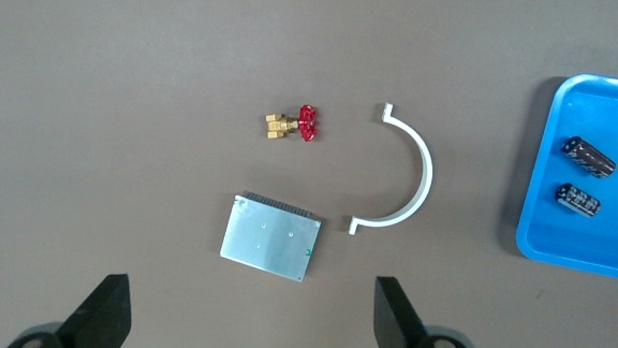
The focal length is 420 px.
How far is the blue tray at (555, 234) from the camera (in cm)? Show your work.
Actual size ≈ 25.7 cm
Edges: (567, 80), (567, 265)
Size in pixels = 265 - 80 = 185 px
Distance = focal length · actual size / size in pixels = 420 · 25.7 / 185 = 58.3 cm
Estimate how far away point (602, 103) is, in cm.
56.9
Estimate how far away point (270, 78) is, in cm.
61.9
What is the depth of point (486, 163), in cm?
60.0
